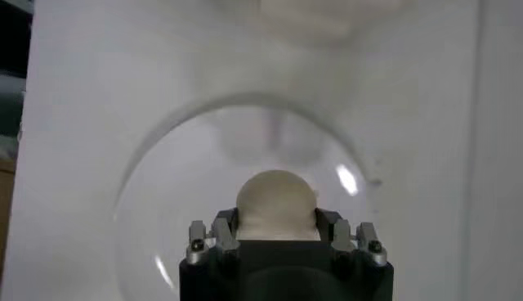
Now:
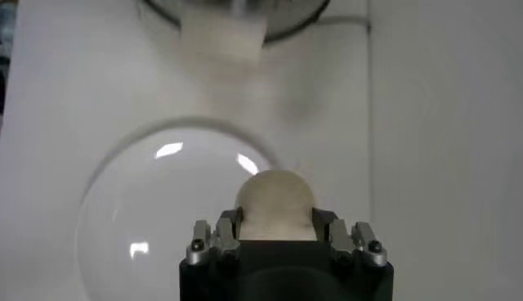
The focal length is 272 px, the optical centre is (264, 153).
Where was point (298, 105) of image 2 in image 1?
[382, 81]
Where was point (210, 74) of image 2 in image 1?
[272, 36]
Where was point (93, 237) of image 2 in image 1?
[130, 244]
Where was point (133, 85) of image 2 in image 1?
[176, 50]
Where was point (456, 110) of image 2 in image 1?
out of view
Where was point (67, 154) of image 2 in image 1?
[95, 139]
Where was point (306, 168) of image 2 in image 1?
[389, 163]
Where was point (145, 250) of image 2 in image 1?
hidden
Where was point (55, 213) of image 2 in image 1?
[83, 211]
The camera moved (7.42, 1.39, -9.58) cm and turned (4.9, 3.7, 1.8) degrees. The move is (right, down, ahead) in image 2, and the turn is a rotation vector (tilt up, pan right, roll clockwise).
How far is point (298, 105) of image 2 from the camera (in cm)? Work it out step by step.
Match in image 1: (382, 81)
Lens distortion: small
Without the rotation = (382, 81) rotated by (-4.9, -3.7, -1.8) degrees = (358, 104)
Disparity in x = 358 - 298 = 60 px
Pixels from centre = 358 - 264 = 94 px
Depth = (focal length × move right - pixels from centre × move ahead) / disparity = (272 × 7.42 - 94 × (-9.58)) / 60 = (2018.24 - (-900.52)) / 60 = 2918.76 / 60 = 48.6 cm
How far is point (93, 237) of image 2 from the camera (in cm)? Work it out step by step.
Match in image 1: (130, 244)
Lens distortion: small
Without the rotation = (130, 244) rotated by (-4.9, -3.7, -1.8) degrees = (106, 279)
Disparity in y = 279 - 237 = 42 px
Pixels from centre = 279 - 153 = 126 px
Depth = (focal length × move down - pixels from centre × move ahead) / disparity = (272 × 1.39 - 126 × (-9.58)) / 42 = (378.08 - (-1207.08)) / 42 = 1585.16 / 42 = 37.7 cm
